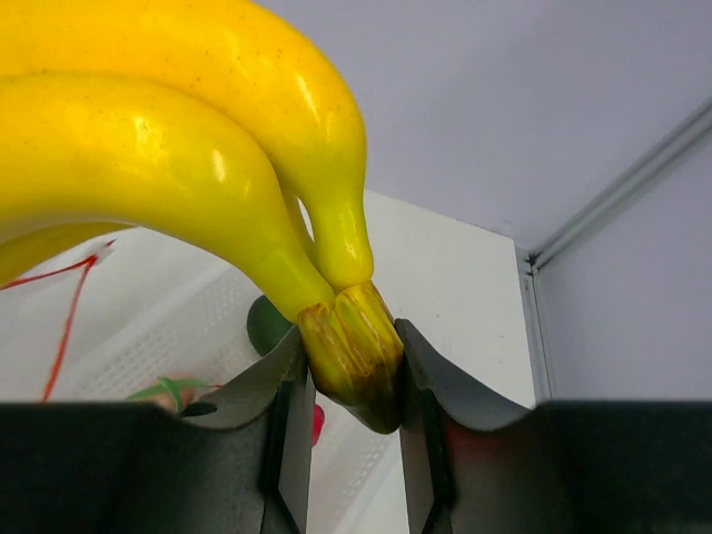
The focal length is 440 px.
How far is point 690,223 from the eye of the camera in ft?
1.858

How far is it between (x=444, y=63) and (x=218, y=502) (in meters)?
0.599

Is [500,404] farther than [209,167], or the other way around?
[209,167]

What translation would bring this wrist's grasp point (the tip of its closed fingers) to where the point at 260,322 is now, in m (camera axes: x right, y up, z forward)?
(-0.108, -0.036, 0.333)

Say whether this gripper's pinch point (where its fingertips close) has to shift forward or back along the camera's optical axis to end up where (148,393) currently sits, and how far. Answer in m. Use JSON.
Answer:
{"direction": "forward", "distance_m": 0.265}

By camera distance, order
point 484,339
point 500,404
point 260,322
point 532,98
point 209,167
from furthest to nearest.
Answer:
point 484,339 > point 532,98 > point 260,322 > point 209,167 > point 500,404

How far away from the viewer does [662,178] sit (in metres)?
0.630

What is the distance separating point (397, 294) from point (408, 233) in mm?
126

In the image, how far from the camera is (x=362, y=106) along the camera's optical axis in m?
0.619

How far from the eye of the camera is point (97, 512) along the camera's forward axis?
0.096 ft

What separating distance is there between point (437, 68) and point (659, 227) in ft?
1.256

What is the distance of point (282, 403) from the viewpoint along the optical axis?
7.8 centimetres

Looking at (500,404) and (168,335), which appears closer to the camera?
(500,404)

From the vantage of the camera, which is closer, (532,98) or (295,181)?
(295,181)

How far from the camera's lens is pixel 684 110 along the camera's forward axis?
1.884ft

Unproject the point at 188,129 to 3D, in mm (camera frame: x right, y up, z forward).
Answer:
(-40, 33, 100)

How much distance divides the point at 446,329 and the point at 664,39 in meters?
0.447

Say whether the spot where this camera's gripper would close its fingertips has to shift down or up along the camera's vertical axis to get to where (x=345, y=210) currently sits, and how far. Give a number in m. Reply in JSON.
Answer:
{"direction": "up", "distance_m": 0.036}

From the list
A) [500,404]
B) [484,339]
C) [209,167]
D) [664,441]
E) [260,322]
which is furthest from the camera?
[484,339]

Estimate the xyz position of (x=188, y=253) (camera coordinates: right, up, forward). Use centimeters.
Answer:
(-22.4, 2.4, 56.6)

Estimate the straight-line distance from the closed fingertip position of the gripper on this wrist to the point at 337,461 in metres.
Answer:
0.392

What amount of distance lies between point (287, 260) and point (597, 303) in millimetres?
688

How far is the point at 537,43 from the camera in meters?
0.525

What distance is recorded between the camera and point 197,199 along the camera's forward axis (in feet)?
0.331

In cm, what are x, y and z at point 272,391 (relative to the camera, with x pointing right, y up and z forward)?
(-1.7, -2.3, 8.6)

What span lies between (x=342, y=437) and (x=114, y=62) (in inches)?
18.44

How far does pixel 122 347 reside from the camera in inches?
18.40
